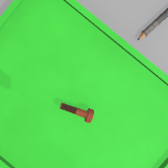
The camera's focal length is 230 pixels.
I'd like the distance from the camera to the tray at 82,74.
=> Looks like 259 millimetres.
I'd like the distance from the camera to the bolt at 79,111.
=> Looks like 252 millimetres.
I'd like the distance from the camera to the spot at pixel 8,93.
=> Looks like 251 millimetres.
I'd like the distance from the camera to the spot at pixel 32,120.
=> Looks like 258 millimetres.
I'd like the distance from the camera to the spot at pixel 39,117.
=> Looks like 259 millimetres.
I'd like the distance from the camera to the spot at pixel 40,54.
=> Looks like 251 millimetres.
